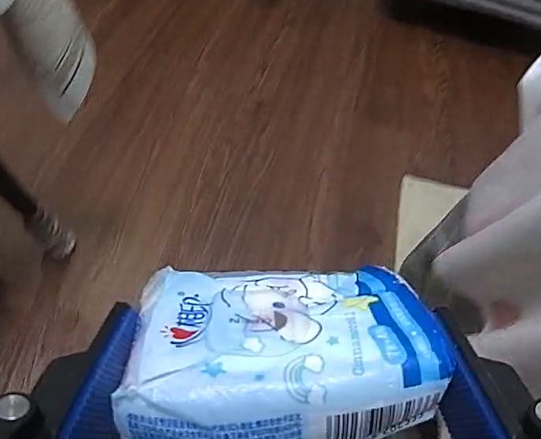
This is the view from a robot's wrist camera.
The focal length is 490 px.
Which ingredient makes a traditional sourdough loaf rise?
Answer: A sourdough starter (wild yeast)
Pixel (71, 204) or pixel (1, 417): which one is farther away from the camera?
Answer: Pixel (71, 204)
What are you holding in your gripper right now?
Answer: A light blue and white soft plastic pack with a cartoon character on it is between my gripper's jaws.
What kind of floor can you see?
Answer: The floor is brown with a wood-grain look.
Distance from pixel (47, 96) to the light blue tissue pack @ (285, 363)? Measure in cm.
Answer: 42.0 cm
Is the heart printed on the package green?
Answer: No, the heart printed on the package is red.
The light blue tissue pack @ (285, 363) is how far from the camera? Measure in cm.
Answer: 9.4 cm
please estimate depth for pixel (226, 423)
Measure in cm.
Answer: 8.7 cm
